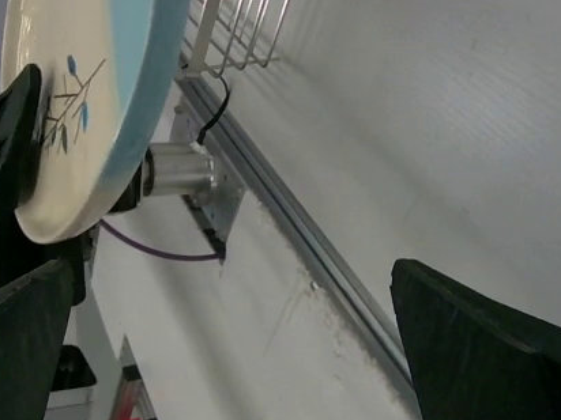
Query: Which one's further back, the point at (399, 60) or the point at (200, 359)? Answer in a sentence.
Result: My answer is the point at (200, 359).
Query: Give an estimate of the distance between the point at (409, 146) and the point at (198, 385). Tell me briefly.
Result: Close to 49.3 centimetres.
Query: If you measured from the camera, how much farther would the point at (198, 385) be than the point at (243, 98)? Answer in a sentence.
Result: The point at (198, 385) is farther by 15.0 centimetres.
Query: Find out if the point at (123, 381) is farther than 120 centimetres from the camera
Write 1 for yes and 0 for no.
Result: 0
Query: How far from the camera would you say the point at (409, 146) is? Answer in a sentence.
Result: That's 40.1 centimetres.
